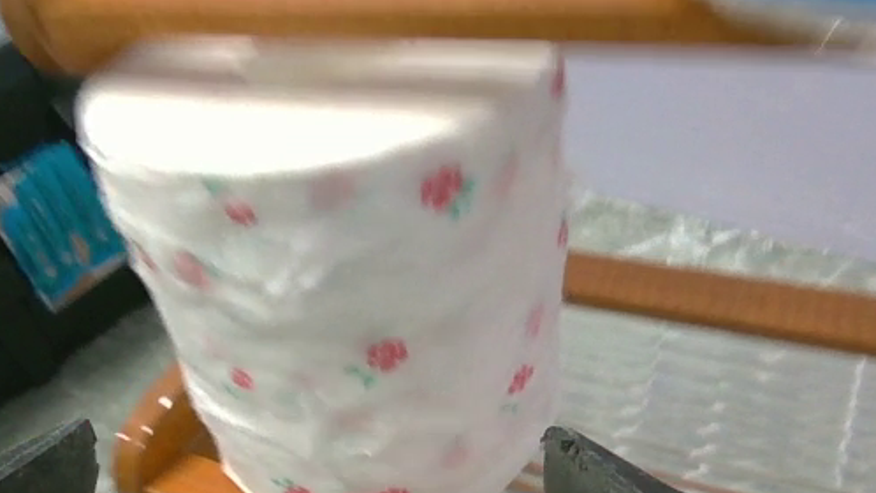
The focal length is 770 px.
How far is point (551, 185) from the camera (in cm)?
16.8
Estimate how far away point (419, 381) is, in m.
0.17
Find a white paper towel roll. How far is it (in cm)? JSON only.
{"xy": [331, 175], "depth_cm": 13.8}
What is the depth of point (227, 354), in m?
0.18
